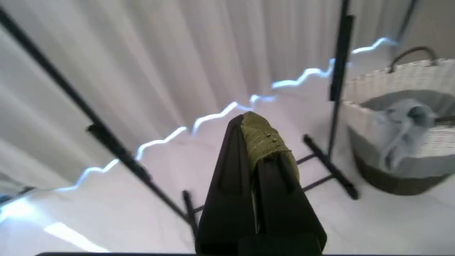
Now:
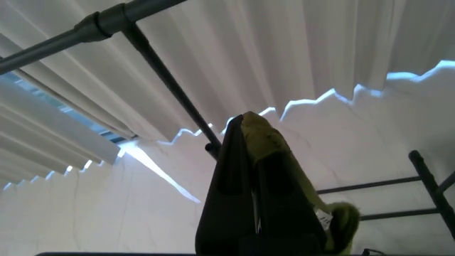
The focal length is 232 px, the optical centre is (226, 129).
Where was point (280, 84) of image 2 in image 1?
[184, 100]
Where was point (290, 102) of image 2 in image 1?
[198, 119]
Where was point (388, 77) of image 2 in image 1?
[274, 86]
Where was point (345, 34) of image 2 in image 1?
[228, 47]
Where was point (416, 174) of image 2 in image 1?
[311, 152]
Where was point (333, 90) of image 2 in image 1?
[234, 102]
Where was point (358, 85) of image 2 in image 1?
[254, 96]
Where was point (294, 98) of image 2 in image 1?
[201, 114]
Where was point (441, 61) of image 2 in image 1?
[307, 69]
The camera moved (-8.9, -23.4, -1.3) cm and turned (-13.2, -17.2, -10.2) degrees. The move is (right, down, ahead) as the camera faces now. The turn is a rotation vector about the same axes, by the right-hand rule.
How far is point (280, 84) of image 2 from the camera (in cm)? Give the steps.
In image 1: (184, 100)
Lens distortion: small
Corrected for the turn = (184, 100) rotated by (13.2, 17.2, 10.2) degrees = (265, 42)
Shift in y = 42 - 84 = -42 px
Pixels from centre = 42 - 129 = -87 px
Depth = (focal length * move down - pixels from centre * move ahead) / shift = (232 * (-23.4) - (-87) * (-1.3)) / (-42) = (-5428.8 - 113.1) / (-42) = -5541.9 / (-42) = 131.9 cm
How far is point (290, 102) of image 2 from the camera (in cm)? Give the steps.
In image 1: (198, 119)
Lens distortion: small
Corrected for the turn = (198, 119) rotated by (13.2, 17.2, 10.2) degrees = (276, 65)
Shift in y = 65 - 102 = -37 px
Pixels from centre = 65 - 129 = -64 px
Depth = (focal length * move down - pixels from centre * move ahead) / shift = (232 * (-23.4) - (-64) * (-1.3)) / (-37) = (-5428.8 - 83.2) / (-37) = -5512 / (-37) = 149.0 cm
